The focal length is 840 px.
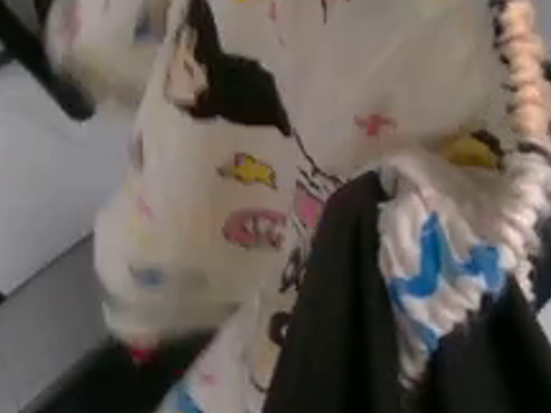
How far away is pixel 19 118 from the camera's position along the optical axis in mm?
1133

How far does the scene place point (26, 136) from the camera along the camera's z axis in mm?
1123

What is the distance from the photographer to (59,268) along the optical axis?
2.617ft

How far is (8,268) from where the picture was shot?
3.417 ft

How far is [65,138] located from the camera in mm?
1131
